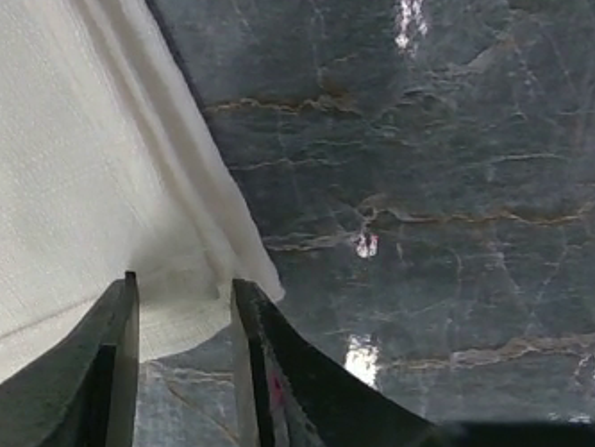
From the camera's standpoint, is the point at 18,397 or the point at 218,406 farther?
the point at 218,406

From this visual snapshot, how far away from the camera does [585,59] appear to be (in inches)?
5.22

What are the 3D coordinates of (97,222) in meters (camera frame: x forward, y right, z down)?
(0.150, -0.044, 0.000)

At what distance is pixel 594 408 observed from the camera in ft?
0.575

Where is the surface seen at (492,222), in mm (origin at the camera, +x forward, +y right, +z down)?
(150, 39, 0)

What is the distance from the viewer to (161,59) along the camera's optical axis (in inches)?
5.21

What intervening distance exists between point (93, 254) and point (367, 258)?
6.1cm

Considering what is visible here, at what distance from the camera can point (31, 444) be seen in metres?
0.064

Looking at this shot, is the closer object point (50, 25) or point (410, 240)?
point (50, 25)

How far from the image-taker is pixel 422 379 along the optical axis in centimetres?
17.2

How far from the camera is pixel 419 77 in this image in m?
0.135

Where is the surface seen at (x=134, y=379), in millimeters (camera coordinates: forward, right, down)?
(136, -32, 31)

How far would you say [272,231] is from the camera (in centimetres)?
15.3

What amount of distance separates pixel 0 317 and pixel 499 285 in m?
0.115

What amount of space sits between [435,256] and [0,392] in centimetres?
9.7

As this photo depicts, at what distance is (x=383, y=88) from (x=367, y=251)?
0.120 feet

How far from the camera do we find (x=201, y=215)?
0.488 feet

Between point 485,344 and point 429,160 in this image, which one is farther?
point 485,344

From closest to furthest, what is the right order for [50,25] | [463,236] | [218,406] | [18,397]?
[18,397] → [50,25] → [463,236] → [218,406]

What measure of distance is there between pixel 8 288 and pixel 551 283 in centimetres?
12.1

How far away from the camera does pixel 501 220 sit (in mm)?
150

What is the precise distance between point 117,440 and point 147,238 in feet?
0.180

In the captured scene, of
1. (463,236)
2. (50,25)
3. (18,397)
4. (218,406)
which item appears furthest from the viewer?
(218,406)
